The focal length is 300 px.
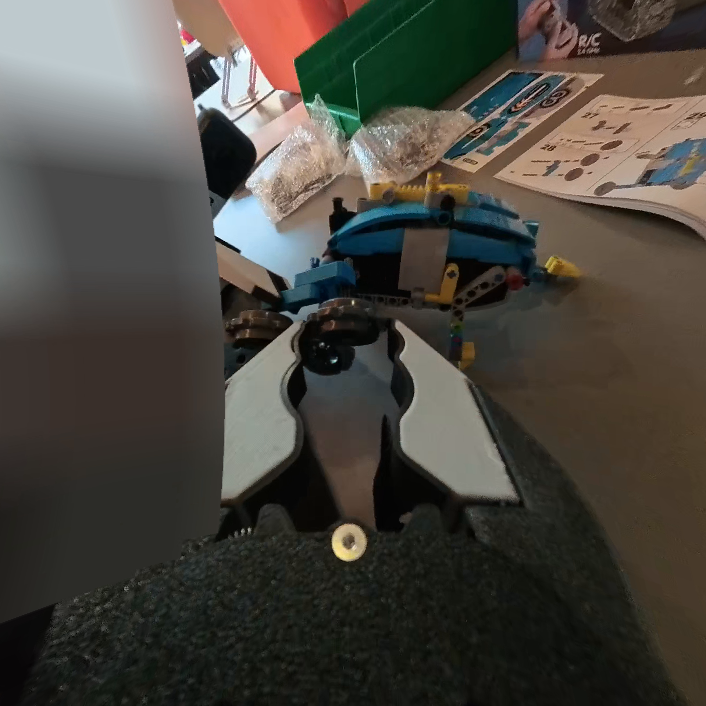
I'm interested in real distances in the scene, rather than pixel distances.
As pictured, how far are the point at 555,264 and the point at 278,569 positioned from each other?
239 mm

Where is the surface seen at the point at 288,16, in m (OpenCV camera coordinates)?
(-0.110, -0.576, 0.507)

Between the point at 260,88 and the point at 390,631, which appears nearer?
the point at 390,631

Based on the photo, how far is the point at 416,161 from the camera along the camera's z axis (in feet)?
1.063

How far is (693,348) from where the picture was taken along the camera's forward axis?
0.543 feet

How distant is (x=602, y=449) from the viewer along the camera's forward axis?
6.28 inches

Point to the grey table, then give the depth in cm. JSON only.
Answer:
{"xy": [611, 382], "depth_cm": 17.3}

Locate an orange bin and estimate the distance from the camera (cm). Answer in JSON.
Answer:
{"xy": [275, 38], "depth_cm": 58.8}

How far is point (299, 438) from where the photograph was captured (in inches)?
2.96

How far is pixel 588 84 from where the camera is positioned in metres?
0.314

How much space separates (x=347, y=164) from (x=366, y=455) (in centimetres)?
37.9

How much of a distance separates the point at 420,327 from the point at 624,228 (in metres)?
0.162

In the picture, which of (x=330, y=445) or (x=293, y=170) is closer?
(x=330, y=445)

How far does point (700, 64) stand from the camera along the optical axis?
0.869 feet

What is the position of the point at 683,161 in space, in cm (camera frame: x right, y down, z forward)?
(23.1, -13.4, 20.7)

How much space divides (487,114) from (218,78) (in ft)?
8.896

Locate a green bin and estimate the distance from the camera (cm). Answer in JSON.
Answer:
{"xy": [382, 65], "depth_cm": 35.1}

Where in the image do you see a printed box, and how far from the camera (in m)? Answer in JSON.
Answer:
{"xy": [611, 27], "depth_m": 0.306}

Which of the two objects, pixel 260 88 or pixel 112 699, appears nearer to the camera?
pixel 112 699

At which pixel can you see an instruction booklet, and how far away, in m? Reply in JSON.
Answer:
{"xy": [630, 153], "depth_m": 0.238}

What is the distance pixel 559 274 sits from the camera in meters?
0.207

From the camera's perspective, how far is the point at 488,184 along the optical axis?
29.9cm
